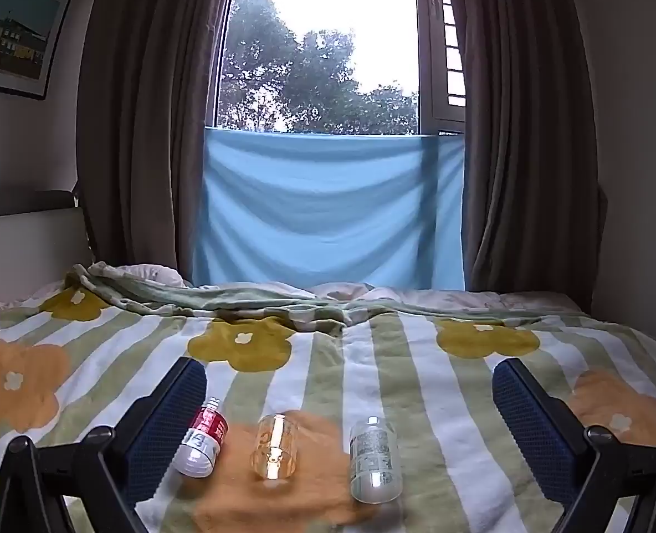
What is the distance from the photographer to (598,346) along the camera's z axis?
0.54 meters

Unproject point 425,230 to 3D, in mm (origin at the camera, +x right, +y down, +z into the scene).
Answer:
(378, -142, 1294)

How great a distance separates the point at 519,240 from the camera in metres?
1.10

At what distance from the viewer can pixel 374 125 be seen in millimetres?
1264

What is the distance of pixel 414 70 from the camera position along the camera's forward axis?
1.21 m

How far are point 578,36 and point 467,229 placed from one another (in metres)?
0.99

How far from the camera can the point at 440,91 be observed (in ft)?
3.90

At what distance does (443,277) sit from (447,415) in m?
0.88

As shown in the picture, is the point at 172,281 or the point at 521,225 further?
the point at 521,225

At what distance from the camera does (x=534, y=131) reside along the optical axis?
0.99m

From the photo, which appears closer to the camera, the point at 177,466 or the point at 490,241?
the point at 177,466

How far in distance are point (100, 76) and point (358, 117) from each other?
1.11 m

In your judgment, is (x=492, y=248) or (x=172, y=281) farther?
(x=492, y=248)

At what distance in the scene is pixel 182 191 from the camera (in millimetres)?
1148

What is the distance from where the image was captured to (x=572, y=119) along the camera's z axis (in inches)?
38.24

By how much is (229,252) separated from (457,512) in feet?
4.01

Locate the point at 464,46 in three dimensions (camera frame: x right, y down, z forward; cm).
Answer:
(50.0, -83.4, 101.9)
